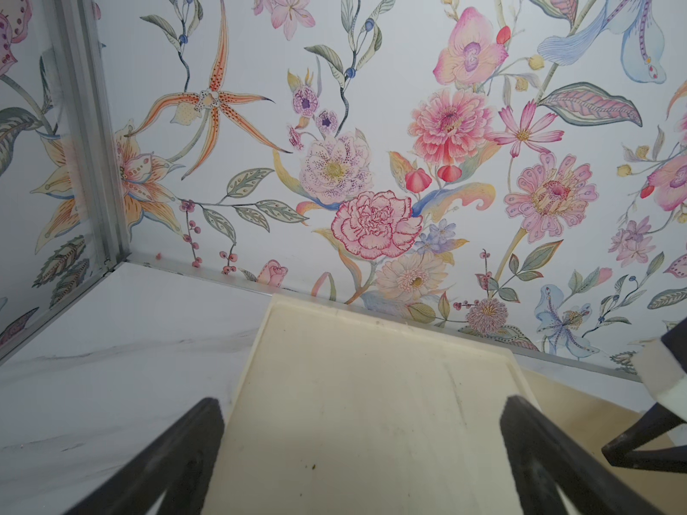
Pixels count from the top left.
Input: Range to the spot at pixel (120, 494) in m? Format: JSON
Output: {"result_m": 0.063}
Input: Between the spot at pixel (223, 204) and the spot at pixel (123, 428), what's the distance in m? Format: JSON
Output: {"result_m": 0.315}
Input: Which is farther out, the spot at pixel (359, 107) or the spot at pixel (289, 224)? Format: JSON
Output: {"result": "spot at pixel (289, 224)"}
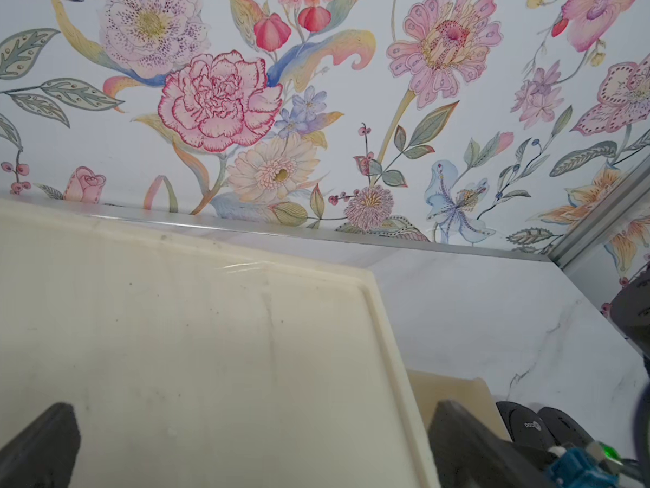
Input: Range to the spot at pixel (138, 130) in m? Format: JSON
Output: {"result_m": 0.430}
Input: Between the spot at pixel (110, 129) and the spot at pixel (60, 403), what's the distance in m? Format: JSON
Output: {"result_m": 0.429}
Input: Which is farther out, the spot at pixel (430, 363) or the spot at pixel (511, 126)? Format: JSON
Output: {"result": "spot at pixel (511, 126)"}
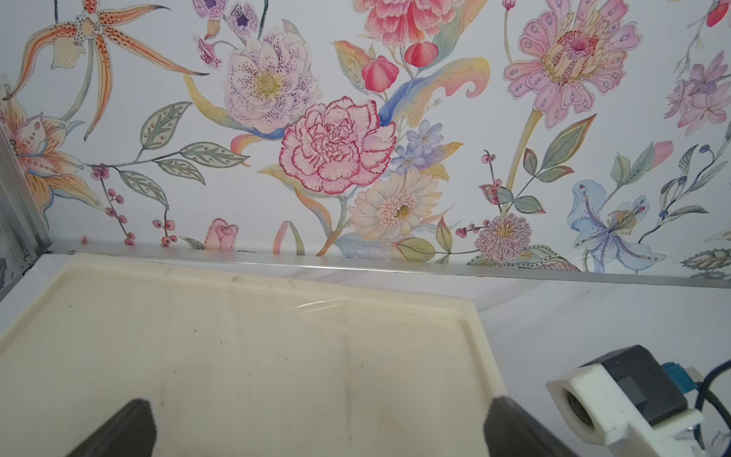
Input: Range to the spot at pixel (47, 149) in m? Format: JSON
Output: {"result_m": 0.401}
Input: Between the spot at pixel (682, 242) and the spot at pixel (99, 77), what's the distance in m? Format: JSON
Output: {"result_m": 0.903}
Input: Which is farther out, the spot at pixel (601, 428) or the spot at pixel (492, 121)? Format: JSON
Output: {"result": "spot at pixel (492, 121)"}
